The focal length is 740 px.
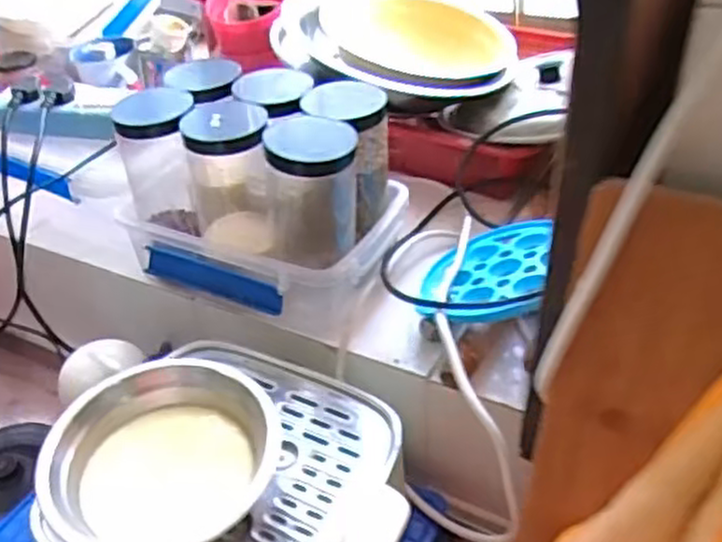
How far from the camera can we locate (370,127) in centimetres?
60.4

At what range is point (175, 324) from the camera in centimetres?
79.2

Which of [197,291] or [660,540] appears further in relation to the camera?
[197,291]

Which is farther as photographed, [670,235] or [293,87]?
[293,87]

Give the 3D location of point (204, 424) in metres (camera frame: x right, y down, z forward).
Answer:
(-0.118, 0.115, 0.550)

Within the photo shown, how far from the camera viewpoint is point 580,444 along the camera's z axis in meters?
0.456

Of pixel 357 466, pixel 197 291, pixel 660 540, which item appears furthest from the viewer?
pixel 197 291

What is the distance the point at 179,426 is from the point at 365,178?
25.9 centimetres

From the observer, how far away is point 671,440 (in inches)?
16.70

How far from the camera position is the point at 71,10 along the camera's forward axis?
0.958 metres

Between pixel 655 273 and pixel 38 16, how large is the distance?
862 mm

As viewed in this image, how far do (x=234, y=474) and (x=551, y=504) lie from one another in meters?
0.215

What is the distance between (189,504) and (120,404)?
0.276 ft

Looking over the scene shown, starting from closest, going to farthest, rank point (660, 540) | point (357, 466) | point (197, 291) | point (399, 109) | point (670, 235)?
point (670, 235)
point (660, 540)
point (357, 466)
point (197, 291)
point (399, 109)

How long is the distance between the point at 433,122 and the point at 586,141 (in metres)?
0.470

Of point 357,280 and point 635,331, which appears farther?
point 357,280

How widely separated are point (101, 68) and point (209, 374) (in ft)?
1.757

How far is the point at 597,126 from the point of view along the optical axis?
38.8cm

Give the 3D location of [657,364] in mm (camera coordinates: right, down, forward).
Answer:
(160, 51, 413)

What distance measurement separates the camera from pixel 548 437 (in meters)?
0.467

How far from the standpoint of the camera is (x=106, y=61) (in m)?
0.893

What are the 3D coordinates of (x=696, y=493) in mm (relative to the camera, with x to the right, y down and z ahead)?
(182, 121, 415)

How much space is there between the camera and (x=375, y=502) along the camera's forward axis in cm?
51.8
